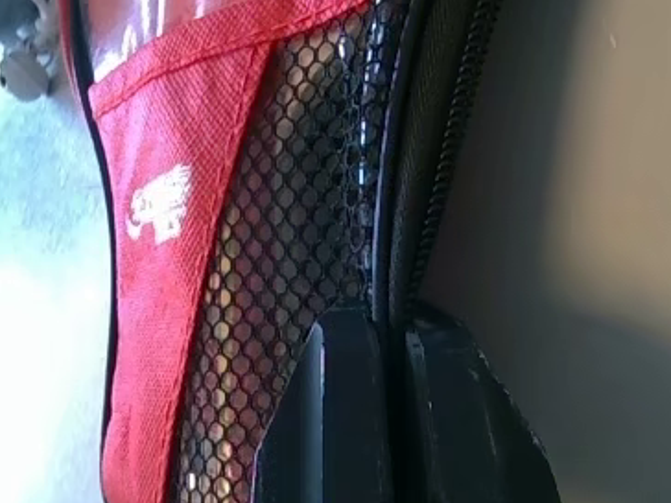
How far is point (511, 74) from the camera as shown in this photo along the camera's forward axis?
136 millimetres

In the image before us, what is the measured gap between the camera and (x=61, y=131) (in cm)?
27.3

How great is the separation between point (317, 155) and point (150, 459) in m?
0.078

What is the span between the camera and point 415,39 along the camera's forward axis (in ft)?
0.388

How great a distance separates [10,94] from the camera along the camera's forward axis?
1.029 feet

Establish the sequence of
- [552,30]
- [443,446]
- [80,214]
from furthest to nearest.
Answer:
[80,214], [552,30], [443,446]

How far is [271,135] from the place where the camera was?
0.148 metres

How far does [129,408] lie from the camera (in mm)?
172

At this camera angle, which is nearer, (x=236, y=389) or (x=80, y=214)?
(x=236, y=389)

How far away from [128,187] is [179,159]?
0.027 metres

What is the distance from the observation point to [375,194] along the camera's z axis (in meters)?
0.122

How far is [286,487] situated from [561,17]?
0.094 m

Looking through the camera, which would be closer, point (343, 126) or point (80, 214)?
point (343, 126)

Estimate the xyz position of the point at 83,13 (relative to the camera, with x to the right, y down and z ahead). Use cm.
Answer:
(-8.5, -8.0, 24.6)

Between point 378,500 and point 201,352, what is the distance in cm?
7.9

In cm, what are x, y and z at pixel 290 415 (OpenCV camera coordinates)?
(-0.6, 2.2, 9.6)

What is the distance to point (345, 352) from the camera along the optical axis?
103 millimetres

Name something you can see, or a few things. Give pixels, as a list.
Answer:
- mesh pocket [281,284]
